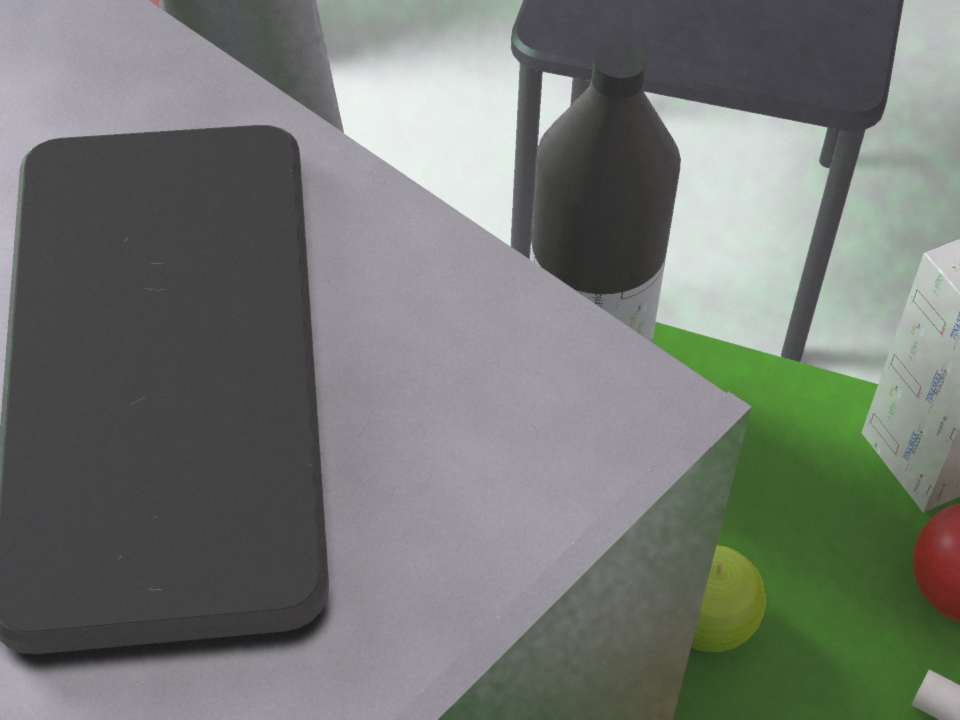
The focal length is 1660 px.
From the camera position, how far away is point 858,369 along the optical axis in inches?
87.76

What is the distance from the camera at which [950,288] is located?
3.324 ft

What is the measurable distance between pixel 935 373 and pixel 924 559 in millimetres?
119

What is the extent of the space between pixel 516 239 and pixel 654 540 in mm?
1785

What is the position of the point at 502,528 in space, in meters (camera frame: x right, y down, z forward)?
(0.005, 0.039, 0.389)

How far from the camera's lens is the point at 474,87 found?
2551 millimetres

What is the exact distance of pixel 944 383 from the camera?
3.465ft

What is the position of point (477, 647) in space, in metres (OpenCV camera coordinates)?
(-0.001, 0.064, 0.369)

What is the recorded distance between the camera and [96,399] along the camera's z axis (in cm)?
39.9

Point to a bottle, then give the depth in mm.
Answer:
(608, 192), 984 mm

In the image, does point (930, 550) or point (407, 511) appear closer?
point (407, 511)

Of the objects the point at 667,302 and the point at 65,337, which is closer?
the point at 65,337

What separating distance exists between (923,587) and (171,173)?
0.745 metres

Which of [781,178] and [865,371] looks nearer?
[865,371]

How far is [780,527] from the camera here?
1129 millimetres

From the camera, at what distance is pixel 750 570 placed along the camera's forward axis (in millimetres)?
1042

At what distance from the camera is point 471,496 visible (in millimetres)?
394
